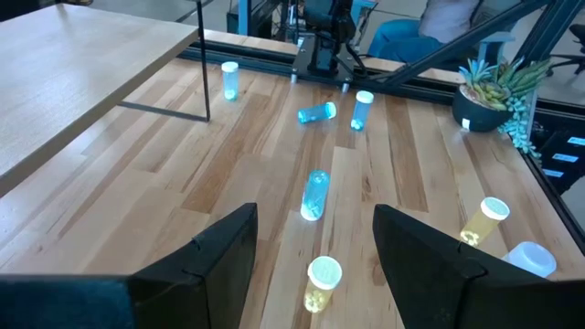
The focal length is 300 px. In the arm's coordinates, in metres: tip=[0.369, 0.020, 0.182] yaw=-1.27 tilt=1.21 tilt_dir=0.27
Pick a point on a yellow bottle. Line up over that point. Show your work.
Yellow bottle: at (324, 272)
Going straight down, the gripper lands: below the image
Gap right in the image ~ 0.026 m
Gap up in the image ~ 0.056 m
Image right, in the arm's axes = (cos(yaw), sin(yaw)) = (cos(-1.27), sin(-1.27)) = (0.296, -0.955)
Image up, in the arm's axes = (-sin(yaw), cos(yaw)) = (0.955, 0.296)
Move = gap right * image right + gap up * image up = 0.026 * (0.296, -0.955) + 0.056 * (0.955, 0.296) = (0.061, -0.008) m
Target = tip + move = (0.369, 0.020) + (0.061, -0.008) = (0.430, 0.012) m
Distance to move = sqrt(0.061**2 + (-0.008)**2) = 0.062 m
Lined up before the move (within 0.02 m)? 0.062 >= 0.02, so no
